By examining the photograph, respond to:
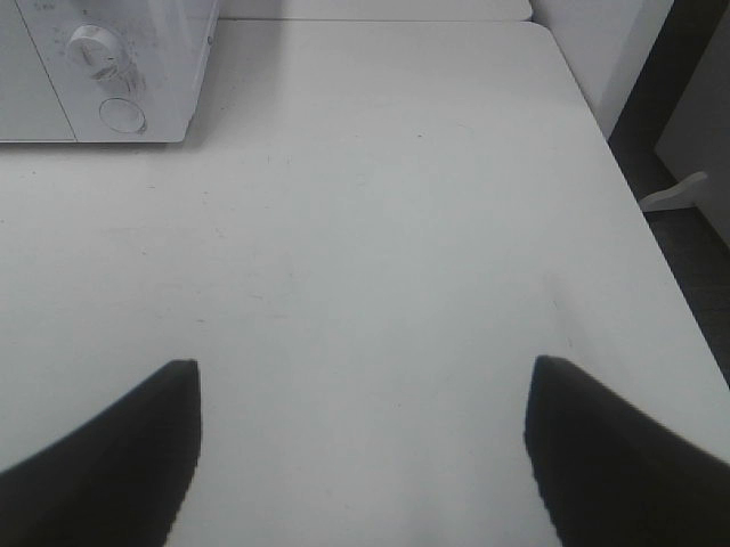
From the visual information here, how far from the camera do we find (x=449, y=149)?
545 mm

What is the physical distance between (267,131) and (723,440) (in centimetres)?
44.1

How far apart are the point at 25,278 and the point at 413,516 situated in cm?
32.8

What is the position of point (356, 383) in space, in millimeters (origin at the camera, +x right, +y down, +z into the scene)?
(-6, 89, 384)

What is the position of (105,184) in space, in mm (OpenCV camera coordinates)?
(-225, -58, 498)

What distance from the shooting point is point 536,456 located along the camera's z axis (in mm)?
116

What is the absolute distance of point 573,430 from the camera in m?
0.100

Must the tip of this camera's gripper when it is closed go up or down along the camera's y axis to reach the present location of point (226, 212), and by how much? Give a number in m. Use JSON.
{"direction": "up", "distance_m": 0.064}

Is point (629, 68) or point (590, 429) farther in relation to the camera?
point (629, 68)

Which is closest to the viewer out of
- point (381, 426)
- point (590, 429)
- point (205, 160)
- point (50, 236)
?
point (590, 429)

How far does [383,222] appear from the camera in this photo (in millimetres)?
480

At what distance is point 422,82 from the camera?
0.615 m

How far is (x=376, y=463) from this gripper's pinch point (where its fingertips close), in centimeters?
25.0

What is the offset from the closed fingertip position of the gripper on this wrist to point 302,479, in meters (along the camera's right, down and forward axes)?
(-0.037, 0.106, 0.223)

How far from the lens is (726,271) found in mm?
1317

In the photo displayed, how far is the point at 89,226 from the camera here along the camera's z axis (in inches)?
18.40

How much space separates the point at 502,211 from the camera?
1.618ft

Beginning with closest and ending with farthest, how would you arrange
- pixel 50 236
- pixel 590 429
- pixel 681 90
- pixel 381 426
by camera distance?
pixel 590 429
pixel 381 426
pixel 50 236
pixel 681 90

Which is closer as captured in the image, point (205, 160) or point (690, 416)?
point (690, 416)

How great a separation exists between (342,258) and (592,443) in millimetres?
365

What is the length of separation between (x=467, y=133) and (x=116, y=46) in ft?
1.041

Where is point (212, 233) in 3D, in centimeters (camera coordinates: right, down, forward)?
(-12.4, -1.5, 46.6)

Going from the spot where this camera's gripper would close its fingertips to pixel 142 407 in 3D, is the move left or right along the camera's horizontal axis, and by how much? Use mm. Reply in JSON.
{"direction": "left", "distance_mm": 36}

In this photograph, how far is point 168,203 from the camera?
48.6cm

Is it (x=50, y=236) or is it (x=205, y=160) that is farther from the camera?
(x=205, y=160)

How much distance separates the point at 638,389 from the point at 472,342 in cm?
11.3

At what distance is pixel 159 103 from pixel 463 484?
375 millimetres
